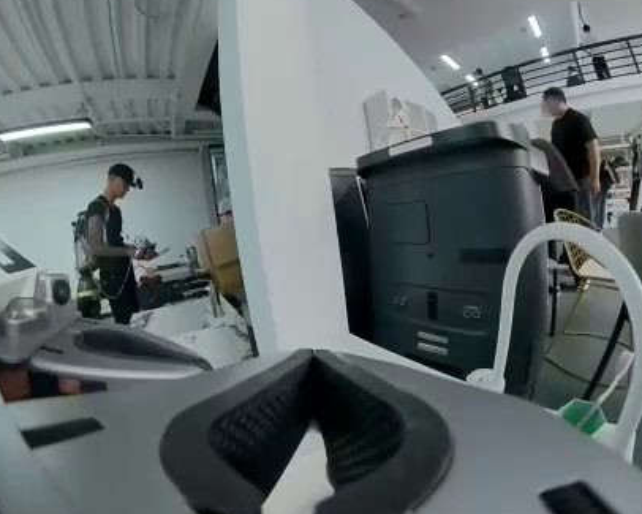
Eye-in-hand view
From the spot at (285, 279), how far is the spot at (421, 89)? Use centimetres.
roughly 314.6 centimetres

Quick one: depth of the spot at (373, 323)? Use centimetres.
roughly 86.9 centimetres

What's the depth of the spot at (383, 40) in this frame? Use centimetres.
roughly 203.7 centimetres

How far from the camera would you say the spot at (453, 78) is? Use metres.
roughly 4.350 metres

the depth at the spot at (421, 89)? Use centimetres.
roughly 244.4 centimetres

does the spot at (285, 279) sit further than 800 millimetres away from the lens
no

